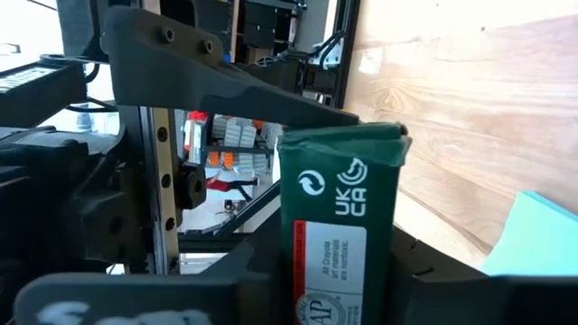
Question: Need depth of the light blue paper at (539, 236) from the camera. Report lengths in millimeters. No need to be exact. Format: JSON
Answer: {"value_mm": 207}

